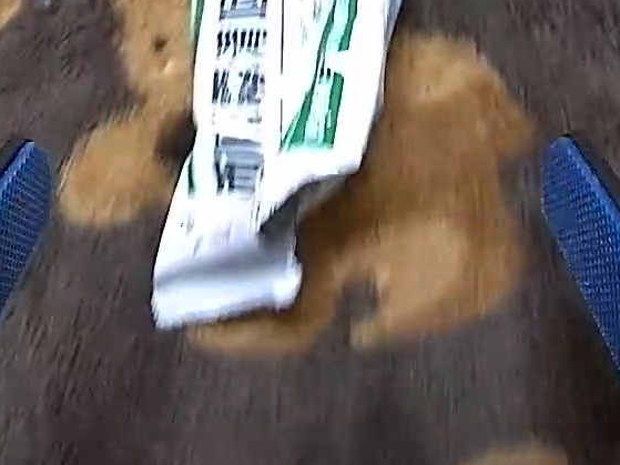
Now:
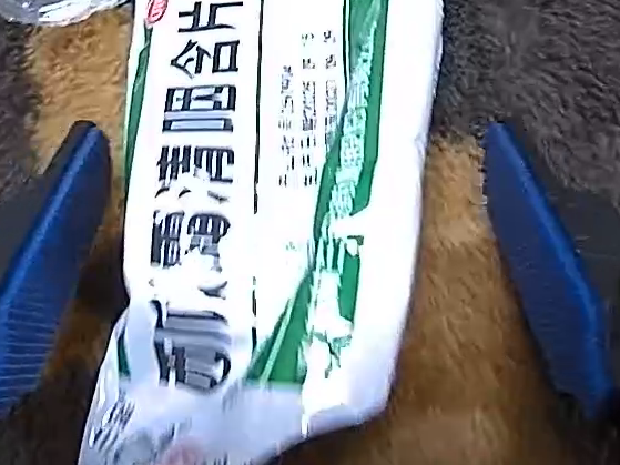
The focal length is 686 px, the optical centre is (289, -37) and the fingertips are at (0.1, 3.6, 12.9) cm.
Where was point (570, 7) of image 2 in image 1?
out of view
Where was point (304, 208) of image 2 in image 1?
[311, 55]
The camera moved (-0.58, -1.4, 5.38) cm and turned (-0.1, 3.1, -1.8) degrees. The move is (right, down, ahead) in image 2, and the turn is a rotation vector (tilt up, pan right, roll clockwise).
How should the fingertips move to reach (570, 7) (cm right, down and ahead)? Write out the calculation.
Match in image 1: out of view, so can't triangulate
Depth by eye ≈ 13.4 cm
Right of the camera ≈ 5.8 cm
Down from the camera ≈ 0.9 cm
From the fingertips = (right, down, depth) - fingertips = (5.8, 0.9, 13.4) - (0.1, 3.6, 12.9) = (5.7, -2.7, 0.5) cm
Would the fingertips close on that exact spot? no
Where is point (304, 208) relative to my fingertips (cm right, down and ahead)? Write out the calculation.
Match in image 1: (311, 55)
Lens distortion: small
Without the rotation = (311, 55) rotated by (0.1, -3.1, 1.8) degrees = (271, 54)
Disparity in y = 54 - 208 = -154 px
Pixels from centre = 54 - (-37) = 91 px
Depth = (focal length · move down - pixels from centre · move ahead) / disparity = (686 · (-1.4) - 91 · 5.38) / (-154) = (-960.4 - 489.58) / (-154) = -1449.98 / (-154) = 9.4 cm
Right of the camera = (x - centre x) · depth / focal length = (304 - 289) · 9.4 / 686 = 0.2 cm
Down from the camera = (y - centre y) · depth / focal length = (208 - (-37)) · 9.4 / 686 = 3.4 cm
From the fingertips = (right, down, depth) - fingertips = (0.2, 3.4, 9.4) - (0.1, 3.6, 12.9) = (0.1, -0.2, -3.5) cm
Would the fingertips close on that exact spot? maybe
